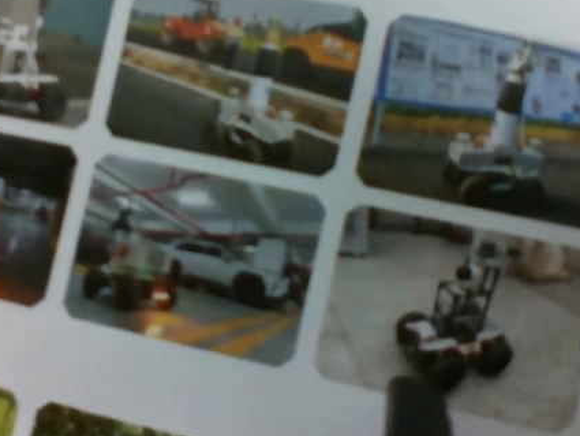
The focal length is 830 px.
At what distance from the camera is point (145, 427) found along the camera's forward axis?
0.443 ft

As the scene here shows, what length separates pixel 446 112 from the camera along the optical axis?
0.435 ft

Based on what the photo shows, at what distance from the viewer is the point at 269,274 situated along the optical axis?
0.440ft

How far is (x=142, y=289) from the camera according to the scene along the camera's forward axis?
0.451 ft

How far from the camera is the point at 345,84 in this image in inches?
5.33

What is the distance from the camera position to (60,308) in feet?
0.460

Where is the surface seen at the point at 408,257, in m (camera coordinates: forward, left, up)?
(0.131, -0.019, -0.006)

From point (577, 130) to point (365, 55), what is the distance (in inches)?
1.40

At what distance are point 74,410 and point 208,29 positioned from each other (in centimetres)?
6.8

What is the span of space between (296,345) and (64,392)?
1.58 inches

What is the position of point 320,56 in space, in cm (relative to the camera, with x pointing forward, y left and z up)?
(13.6, -0.5, 2.7)

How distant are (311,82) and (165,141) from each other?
0.026 metres

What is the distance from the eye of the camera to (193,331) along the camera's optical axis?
135mm

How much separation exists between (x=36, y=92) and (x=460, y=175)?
0.075 meters

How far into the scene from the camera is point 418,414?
0.102 m

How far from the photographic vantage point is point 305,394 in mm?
132

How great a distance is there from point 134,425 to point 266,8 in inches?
2.85

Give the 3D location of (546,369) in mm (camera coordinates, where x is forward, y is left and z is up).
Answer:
(127, -39, -23)
